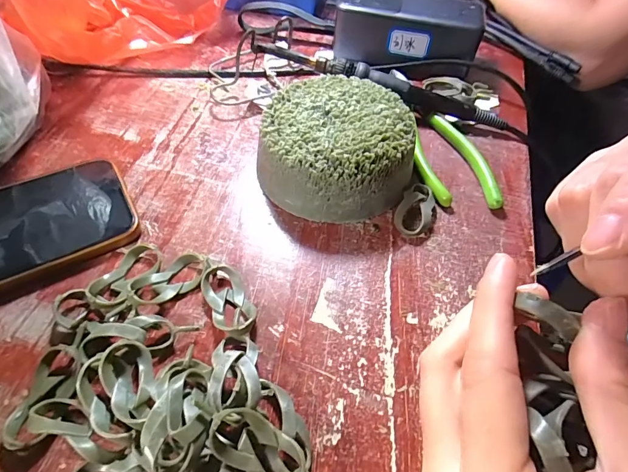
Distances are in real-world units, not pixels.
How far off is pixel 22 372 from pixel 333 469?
0.519 ft

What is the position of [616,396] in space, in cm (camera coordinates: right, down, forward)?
(8.3, 4.4, 10.2)

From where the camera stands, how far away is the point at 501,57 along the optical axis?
38.1 cm

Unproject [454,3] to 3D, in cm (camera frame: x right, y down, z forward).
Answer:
(12.8, -21.3, 33.9)

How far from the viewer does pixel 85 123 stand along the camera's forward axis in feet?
0.98

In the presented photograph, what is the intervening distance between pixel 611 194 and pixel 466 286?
12.9 centimetres

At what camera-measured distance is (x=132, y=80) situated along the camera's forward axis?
13.04 inches

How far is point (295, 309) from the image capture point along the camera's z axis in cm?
21.4

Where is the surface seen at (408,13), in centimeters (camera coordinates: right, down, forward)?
(8.2, -19.3, 32.2)

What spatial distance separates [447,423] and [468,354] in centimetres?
2.3

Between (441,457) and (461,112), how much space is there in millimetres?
266

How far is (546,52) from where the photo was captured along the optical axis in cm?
37.1

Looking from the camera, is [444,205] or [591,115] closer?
[444,205]

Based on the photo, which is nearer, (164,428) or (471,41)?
(164,428)

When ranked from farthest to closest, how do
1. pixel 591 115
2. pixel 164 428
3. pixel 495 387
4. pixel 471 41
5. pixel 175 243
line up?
pixel 591 115, pixel 471 41, pixel 175 243, pixel 164 428, pixel 495 387

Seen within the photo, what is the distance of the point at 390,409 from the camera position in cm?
18.5

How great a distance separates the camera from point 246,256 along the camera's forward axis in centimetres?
23.5

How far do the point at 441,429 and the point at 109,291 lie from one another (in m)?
0.19

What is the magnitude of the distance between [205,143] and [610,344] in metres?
0.27

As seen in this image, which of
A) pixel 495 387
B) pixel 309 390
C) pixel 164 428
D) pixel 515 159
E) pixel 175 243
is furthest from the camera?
pixel 515 159

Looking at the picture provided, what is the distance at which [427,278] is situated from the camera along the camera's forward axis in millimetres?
228

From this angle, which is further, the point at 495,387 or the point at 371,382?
the point at 371,382

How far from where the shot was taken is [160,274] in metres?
0.22
